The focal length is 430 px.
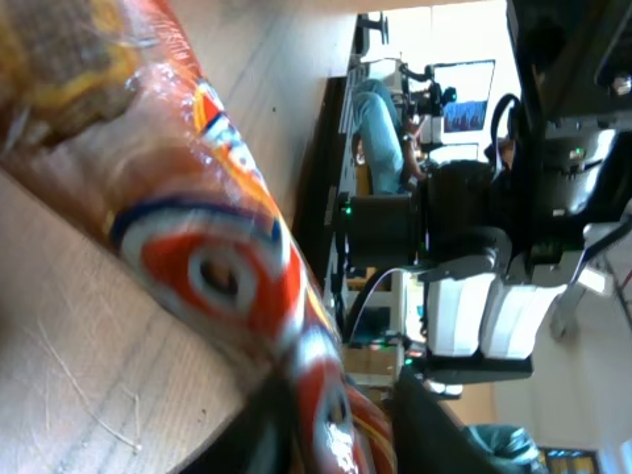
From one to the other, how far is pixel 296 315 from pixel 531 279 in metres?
0.29

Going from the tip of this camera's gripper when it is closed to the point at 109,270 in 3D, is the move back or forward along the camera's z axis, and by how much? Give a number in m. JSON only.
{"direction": "forward", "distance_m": 0.041}

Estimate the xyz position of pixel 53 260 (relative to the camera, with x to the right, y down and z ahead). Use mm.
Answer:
(-69, 6, 115)

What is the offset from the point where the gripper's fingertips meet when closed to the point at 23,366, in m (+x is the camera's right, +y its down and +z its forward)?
(-0.074, -0.003, 0.011)

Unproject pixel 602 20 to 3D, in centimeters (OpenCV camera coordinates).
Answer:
(10.0, -7.5, 14.2)

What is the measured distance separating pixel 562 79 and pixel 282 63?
21.4cm

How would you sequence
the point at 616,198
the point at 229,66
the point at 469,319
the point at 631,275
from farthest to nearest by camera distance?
the point at 631,275, the point at 469,319, the point at 616,198, the point at 229,66

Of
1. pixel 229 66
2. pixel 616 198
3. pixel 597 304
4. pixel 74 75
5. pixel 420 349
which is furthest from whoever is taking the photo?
pixel 597 304

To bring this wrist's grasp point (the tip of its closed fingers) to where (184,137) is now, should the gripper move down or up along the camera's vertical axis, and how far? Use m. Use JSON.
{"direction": "up", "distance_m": 0.050}

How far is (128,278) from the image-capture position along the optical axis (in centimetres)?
14.5

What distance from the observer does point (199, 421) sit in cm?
19.2

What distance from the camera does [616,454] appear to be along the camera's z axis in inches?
117.77

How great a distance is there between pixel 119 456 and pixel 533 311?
38.1cm

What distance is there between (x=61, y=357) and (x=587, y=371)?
13.429ft

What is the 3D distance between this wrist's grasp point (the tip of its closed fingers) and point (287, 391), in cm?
1.9

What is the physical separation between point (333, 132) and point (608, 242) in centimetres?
24.7

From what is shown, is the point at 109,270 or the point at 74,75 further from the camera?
the point at 109,270

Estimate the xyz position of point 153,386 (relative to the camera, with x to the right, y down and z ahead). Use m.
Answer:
(-0.059, 0.054, 0.158)

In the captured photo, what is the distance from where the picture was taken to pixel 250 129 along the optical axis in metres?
0.26

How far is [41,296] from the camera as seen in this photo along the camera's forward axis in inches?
4.39

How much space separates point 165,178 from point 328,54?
487mm

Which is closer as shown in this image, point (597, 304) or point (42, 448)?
point (42, 448)

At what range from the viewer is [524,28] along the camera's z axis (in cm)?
20.5

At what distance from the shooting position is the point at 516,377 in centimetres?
47.0

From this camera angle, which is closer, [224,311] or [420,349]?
[224,311]

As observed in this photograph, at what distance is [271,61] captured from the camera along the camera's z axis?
0.973ft

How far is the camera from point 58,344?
116 millimetres
